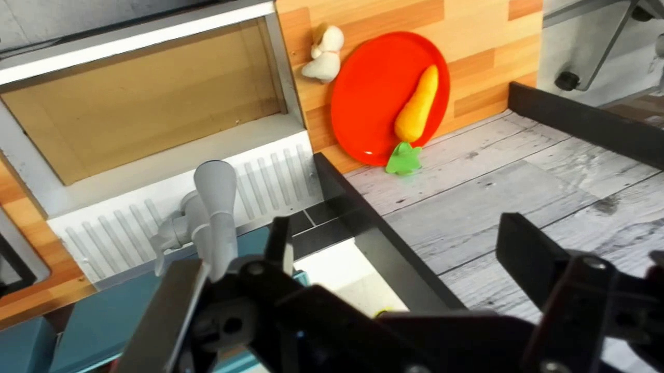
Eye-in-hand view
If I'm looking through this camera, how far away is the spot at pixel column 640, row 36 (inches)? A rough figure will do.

Close to 53 in.

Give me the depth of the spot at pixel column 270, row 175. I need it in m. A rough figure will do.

Maybe 0.50 m.

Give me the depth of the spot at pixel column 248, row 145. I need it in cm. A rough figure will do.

The depth is 50 cm.

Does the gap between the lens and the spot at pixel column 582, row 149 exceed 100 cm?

No

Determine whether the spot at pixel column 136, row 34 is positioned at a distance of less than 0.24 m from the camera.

No

